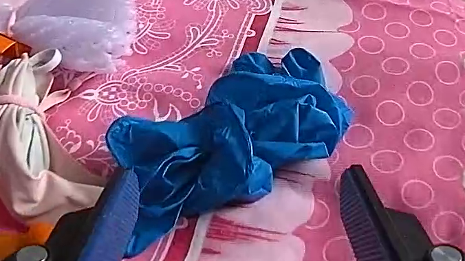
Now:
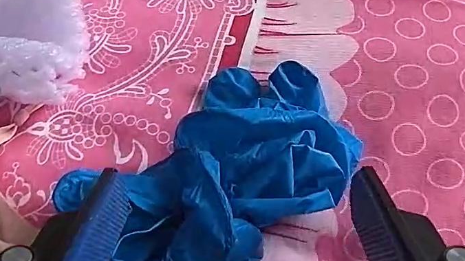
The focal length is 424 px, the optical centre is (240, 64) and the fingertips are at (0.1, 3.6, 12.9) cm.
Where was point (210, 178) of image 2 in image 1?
[238, 120]
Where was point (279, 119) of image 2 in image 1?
[289, 84]
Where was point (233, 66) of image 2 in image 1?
[253, 52]
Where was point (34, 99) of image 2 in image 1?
[90, 67]
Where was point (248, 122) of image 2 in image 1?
[266, 83]
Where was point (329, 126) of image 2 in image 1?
[327, 94]
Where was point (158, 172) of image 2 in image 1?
[193, 120]
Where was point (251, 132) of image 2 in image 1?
[267, 92]
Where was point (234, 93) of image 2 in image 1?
[254, 70]
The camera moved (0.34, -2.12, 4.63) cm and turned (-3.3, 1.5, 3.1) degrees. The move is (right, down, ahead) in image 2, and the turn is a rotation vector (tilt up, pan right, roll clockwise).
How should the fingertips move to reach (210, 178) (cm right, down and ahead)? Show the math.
Match in image 1: (238, 120)
Lens distortion: small
Corrected for the turn = (238, 120) rotated by (3.3, -1.5, -3.1) degrees = (229, 96)
Disparity in y = 96 - 178 = -82 px
Pixels from centre = 96 - 64 = 32 px
Depth = (focal length * move down - pixels from centre * move ahead) / disparity = (424 * (-2.12) - 32 * 4.63) / (-82) = (-898.88 - 148.16) / (-82) = -1047.04 / (-82) = 12.8 cm
Right of the camera = (x - centre x) * depth / focal length = (210 - 240) * 12.8 / 424 = -0.9 cm
Down from the camera = (y - centre y) * depth / focal length = (178 - 64) * 12.8 / 424 = 3.4 cm
From the fingertips = (right, down, depth) - fingertips = (-0.9, 3.4, 12.8) - (0.1, 3.6, 12.9) = (-1.0, -0.2, -0.1) cm
If I closed now, would that point be between the fingertips? yes
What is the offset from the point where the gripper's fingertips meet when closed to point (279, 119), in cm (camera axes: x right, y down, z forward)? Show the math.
Match in image 1: (289, 84)
Lens distortion: small
Corrected for the turn = (289, 84) rotated by (3.3, -1.5, -3.1) degrees = (278, 57)
Disparity in y = 57 - 119 = -62 px
Pixels from centre = 57 - 64 = -7 px
Depth = (focal length * move down - pixels from centre * move ahead) / disparity = (424 * (-2.12) - (-7) * 4.63) / (-62) = (-898.88 - (-32.41)) / (-62) = -866.47 / (-62) = 14.0 cm
Right of the camera = (x - centre x) * depth / focal length = (279 - 240) * 14.0 / 424 = 1.3 cm
Down from the camera = (y - centre y) * depth / focal length = (119 - 64) * 14.0 / 424 = 1.8 cm
From the fingertips = (right, down, depth) - fingertips = (1.3, 1.8, 14.0) - (0.1, 3.6, 12.9) = (1.2, -1.8, 1.1) cm
If I closed now, would that point be between the fingertips? no
